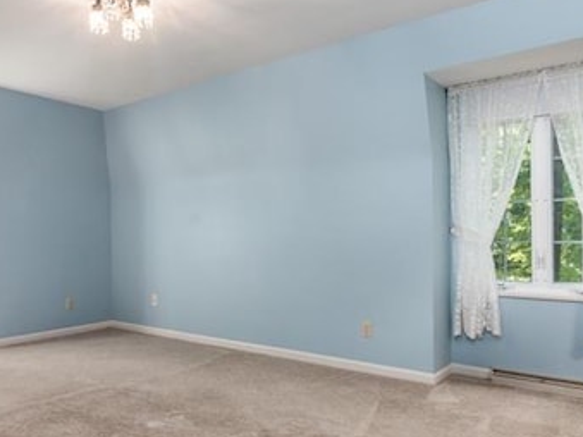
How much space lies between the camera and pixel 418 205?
12.6 ft

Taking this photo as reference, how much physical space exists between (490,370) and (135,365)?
2850mm

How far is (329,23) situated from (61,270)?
3887mm

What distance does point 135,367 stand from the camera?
13.4 ft

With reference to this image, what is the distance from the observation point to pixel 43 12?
10.5ft

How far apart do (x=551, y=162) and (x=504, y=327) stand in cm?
125

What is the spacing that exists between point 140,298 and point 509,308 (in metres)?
3.81

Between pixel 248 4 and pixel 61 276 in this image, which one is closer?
pixel 248 4

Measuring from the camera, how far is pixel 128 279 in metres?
5.77

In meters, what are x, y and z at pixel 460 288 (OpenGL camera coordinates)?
(1.27, -0.55, -3.99)

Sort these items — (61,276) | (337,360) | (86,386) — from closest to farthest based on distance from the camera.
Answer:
1. (86,386)
2. (337,360)
3. (61,276)

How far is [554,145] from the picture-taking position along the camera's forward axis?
3819 mm

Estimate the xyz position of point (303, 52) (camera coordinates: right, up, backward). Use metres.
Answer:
(0.08, 1.34, -4.16)

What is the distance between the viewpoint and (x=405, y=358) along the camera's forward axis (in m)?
3.87

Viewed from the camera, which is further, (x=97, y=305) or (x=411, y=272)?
(x=97, y=305)

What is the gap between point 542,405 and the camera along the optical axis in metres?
3.34

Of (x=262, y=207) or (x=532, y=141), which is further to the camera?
(x=262, y=207)

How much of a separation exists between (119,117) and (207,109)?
4.57ft

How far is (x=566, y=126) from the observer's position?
3624mm

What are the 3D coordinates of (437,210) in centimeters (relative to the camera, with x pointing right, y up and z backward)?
(107, 5, -389)

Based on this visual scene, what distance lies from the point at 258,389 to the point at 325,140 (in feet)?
6.76

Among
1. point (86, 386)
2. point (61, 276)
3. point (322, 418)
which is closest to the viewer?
point (322, 418)

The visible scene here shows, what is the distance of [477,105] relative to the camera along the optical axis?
396cm
